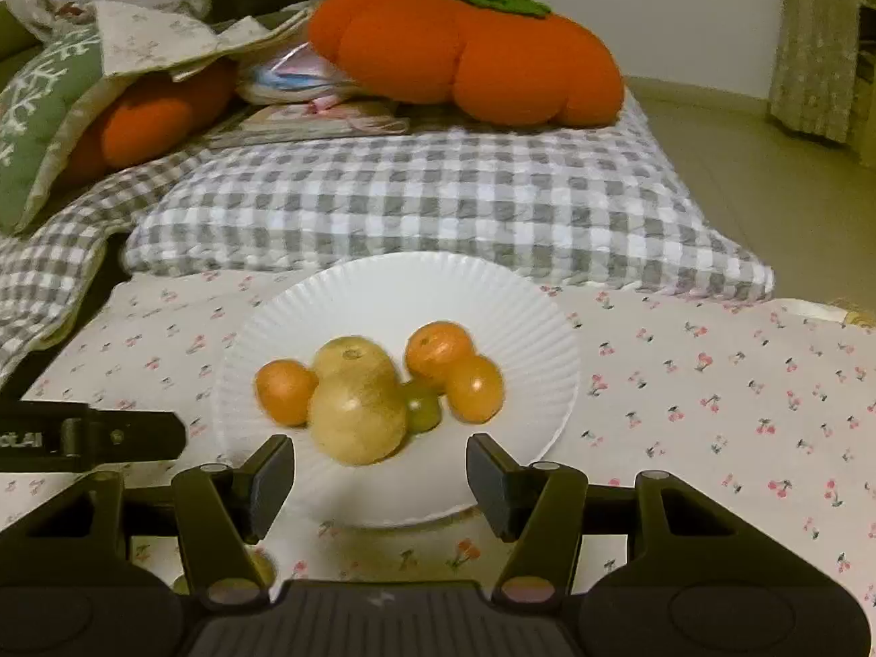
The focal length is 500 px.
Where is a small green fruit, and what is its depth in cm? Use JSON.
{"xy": [422, 406], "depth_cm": 26.5}
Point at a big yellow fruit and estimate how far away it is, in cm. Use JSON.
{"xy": [357, 410], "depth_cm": 23.7}
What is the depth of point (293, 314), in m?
0.334
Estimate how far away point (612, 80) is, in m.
0.428
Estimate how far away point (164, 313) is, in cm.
41.4
